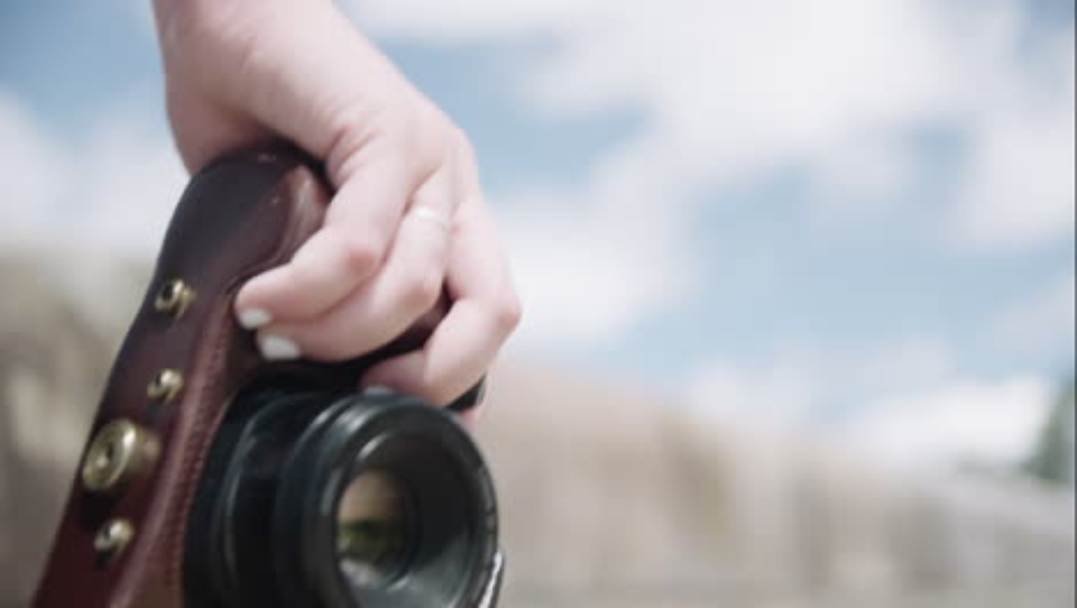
What gripper opening do I need for the snap fastener @ (118, 457), in centimetres? 1.3
Please report the distance between the lens and the lens glass element. [centimetres] 49.1
Need to know how long the lens glass element is before moving on. [centimetres] 2.6
In this picture, how far from the camera is the snap fastener @ (118, 457), in centimetres? 47.3
Give me the longest visible dimension of the snap fastener @ (118, 457). [centimetres] 1.9
